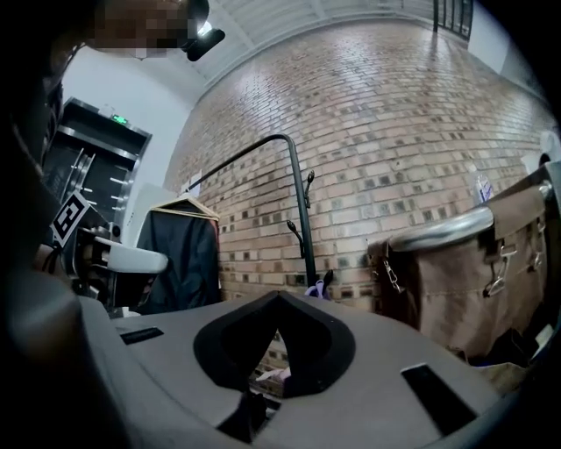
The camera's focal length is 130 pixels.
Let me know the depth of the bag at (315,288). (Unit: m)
0.281 meters.
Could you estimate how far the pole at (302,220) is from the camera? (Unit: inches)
14.2 inches.
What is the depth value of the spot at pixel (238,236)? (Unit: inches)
30.4 inches.
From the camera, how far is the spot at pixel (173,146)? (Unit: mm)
2050 millimeters.
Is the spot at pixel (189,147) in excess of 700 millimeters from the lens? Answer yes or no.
Yes.
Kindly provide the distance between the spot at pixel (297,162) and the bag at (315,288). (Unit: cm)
37.9 centimeters.
